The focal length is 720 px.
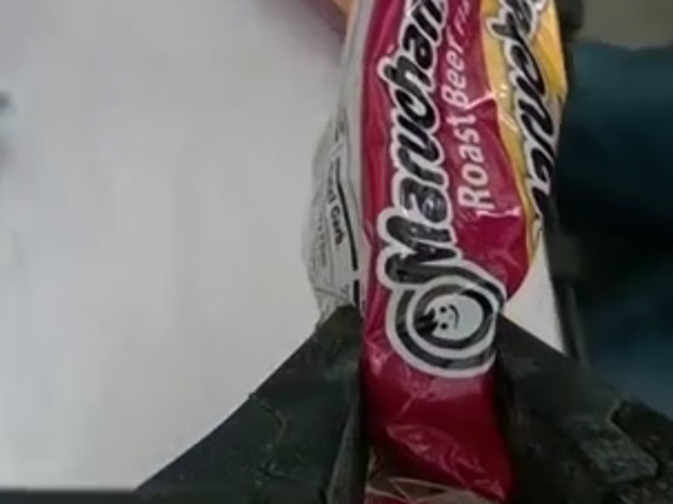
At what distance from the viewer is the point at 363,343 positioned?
8.7 centimetres

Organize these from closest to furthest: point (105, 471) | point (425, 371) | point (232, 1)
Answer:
1. point (425, 371)
2. point (105, 471)
3. point (232, 1)

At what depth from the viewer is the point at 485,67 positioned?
97mm

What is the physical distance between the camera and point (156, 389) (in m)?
0.302

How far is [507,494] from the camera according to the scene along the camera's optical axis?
82 mm

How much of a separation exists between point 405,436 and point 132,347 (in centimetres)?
23.8

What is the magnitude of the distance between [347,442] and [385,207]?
0.031 metres

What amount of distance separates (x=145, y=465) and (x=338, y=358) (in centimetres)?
23.4

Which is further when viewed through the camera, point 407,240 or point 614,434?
point 407,240

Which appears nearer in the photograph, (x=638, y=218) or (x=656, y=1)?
(x=638, y=218)

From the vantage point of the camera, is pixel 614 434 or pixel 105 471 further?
pixel 105 471

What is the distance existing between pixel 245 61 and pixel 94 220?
118 millimetres

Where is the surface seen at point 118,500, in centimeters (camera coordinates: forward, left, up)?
(3.6, 1.1, -1.2)

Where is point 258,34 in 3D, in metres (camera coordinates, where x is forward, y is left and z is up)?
(0.379, 0.041, 0.116)

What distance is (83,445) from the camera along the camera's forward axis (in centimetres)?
28.4

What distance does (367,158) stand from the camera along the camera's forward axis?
92 mm

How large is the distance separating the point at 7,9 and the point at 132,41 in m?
0.056

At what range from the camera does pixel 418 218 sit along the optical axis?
9.0 cm

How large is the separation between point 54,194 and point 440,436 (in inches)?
10.44

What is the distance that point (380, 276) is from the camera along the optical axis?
88mm

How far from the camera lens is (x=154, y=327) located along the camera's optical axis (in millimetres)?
309

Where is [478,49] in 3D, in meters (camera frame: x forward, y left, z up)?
(0.098, -0.020, 0.028)

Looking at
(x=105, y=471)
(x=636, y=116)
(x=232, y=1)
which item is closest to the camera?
(x=105, y=471)
